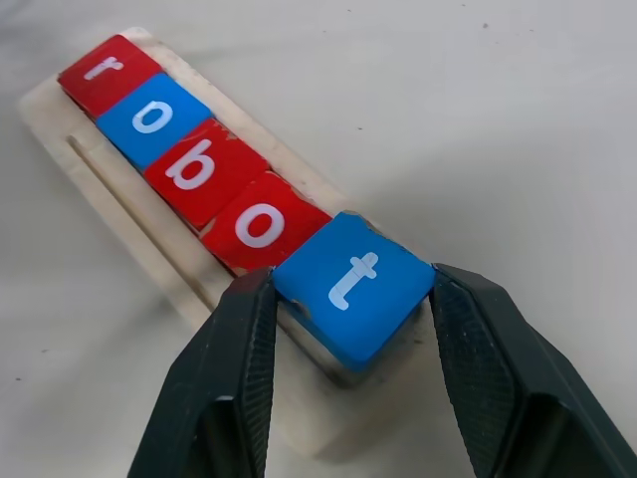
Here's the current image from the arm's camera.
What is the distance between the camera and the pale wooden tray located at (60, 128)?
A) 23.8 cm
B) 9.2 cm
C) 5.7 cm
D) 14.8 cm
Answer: D) 14.8 cm
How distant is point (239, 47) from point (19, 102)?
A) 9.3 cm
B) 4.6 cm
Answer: A) 9.3 cm
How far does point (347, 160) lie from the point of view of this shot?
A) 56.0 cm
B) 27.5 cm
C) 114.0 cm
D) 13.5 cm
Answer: D) 13.5 cm
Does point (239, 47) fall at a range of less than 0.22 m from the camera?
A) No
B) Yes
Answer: B) Yes
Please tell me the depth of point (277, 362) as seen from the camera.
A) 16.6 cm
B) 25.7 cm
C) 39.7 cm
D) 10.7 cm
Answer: D) 10.7 cm
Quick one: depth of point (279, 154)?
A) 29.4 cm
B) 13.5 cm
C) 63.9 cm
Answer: B) 13.5 cm
